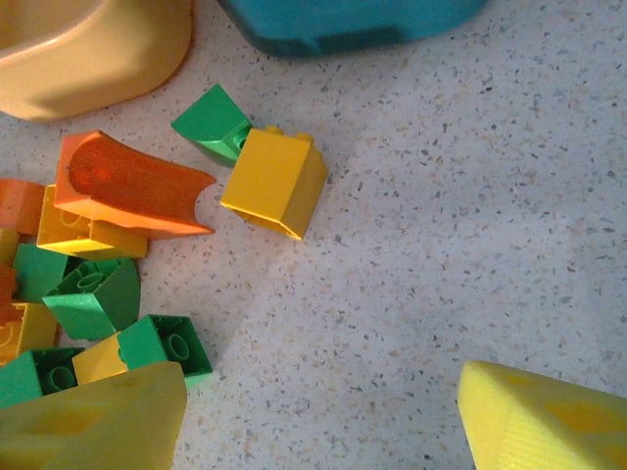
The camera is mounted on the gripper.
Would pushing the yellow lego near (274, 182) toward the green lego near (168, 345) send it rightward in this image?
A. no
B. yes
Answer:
A
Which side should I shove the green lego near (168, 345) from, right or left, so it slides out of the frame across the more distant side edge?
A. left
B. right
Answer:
A
